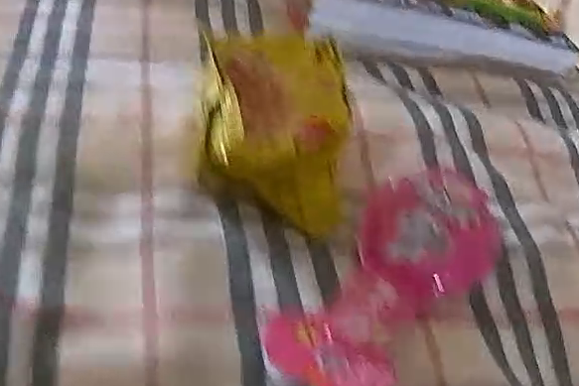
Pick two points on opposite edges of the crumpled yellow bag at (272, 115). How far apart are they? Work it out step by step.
Actual size ≈ 5.7 cm
Endpoints: (266, 211), (278, 33)
Apparent size = √((278 − 266)² + (211 − 33)²) = 178 px
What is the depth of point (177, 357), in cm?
15.4
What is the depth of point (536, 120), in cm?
26.3
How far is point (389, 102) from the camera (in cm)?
23.8
